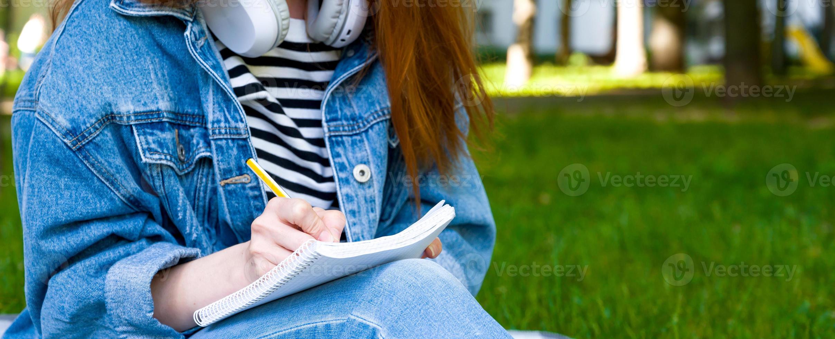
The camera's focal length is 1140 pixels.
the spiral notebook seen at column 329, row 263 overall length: 23 centimeters.
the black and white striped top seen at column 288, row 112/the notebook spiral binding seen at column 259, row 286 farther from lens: The black and white striped top.
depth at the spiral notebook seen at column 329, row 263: 94 centimeters.
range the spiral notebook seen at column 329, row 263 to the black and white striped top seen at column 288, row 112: 27 centimeters.
